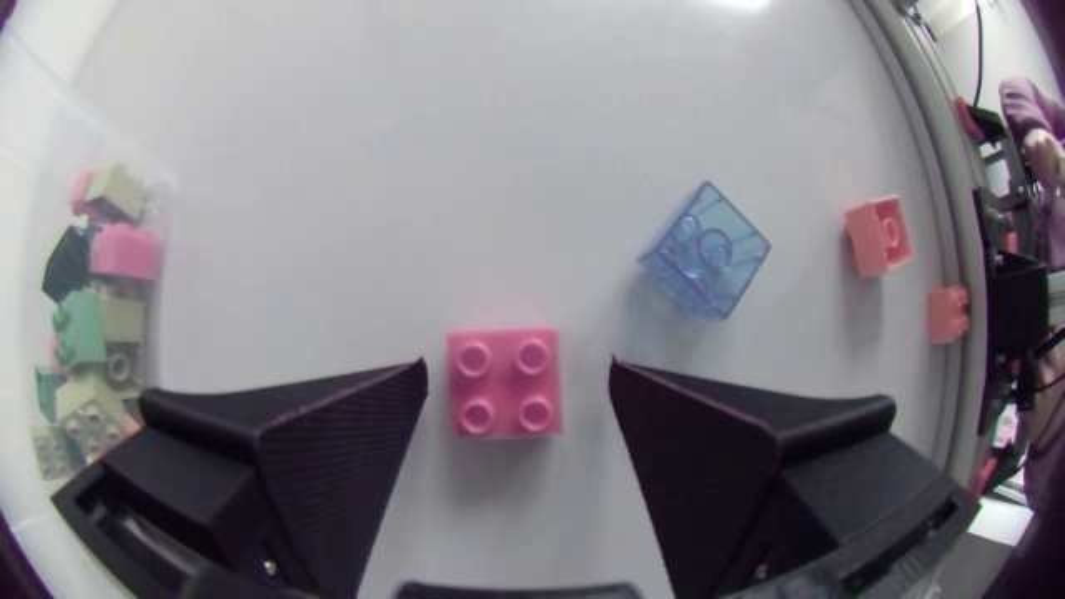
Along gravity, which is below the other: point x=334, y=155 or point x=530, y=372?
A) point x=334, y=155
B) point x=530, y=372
A) point x=334, y=155
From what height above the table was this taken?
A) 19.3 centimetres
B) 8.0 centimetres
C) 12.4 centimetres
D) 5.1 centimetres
C) 12.4 centimetres
